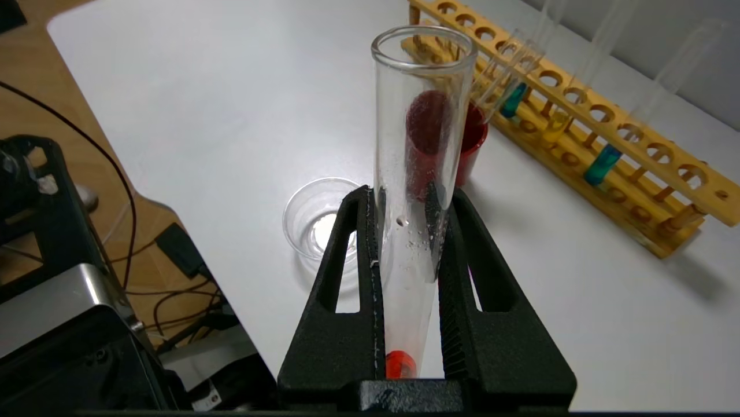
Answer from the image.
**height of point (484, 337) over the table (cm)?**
23.3 centimetres

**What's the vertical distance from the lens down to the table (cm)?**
35.0 centimetres

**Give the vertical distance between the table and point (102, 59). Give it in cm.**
0.0 centimetres

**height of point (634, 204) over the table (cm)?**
1.5 centimetres

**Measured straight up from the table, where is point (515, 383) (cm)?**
24.0 centimetres

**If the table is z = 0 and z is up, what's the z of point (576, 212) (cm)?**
0.0 centimetres

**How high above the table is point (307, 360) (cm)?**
23.5 centimetres

